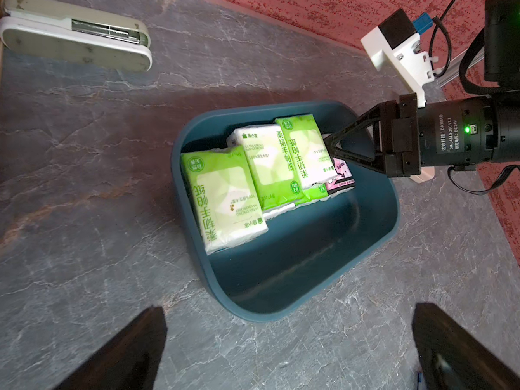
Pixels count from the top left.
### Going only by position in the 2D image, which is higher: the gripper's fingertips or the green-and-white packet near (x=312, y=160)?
The green-and-white packet near (x=312, y=160).

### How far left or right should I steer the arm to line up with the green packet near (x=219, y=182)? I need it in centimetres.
Left by 5.5 centimetres.

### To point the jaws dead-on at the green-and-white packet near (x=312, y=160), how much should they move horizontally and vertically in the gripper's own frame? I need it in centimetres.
Right by 2.3 centimetres, then down by 2.7 centimetres.

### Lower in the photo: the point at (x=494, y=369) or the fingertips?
The point at (x=494, y=369).

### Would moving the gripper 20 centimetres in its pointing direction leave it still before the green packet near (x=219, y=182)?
No.

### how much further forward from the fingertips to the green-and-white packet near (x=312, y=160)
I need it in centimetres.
18.5 centimetres.

